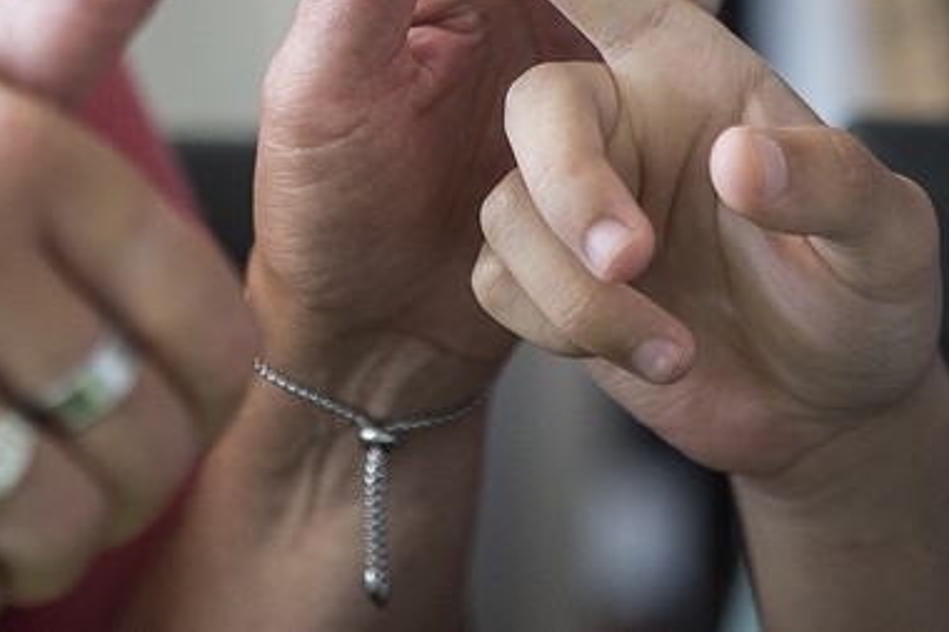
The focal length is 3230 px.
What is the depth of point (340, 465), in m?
0.720
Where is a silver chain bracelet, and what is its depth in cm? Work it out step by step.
Position in the image: (373, 468)
Opposite edges: (350, 405), (388, 598)
Size in pixels = √((388 − 350)² + (598 − 405)²) = 197 px
Physical size ≈ 4.3 cm
Depth = focal length × physical size / size in pixels = 3230 × 4.3 / 197 = 70.5 cm
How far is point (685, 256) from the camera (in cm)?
66.7
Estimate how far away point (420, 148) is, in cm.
67.9
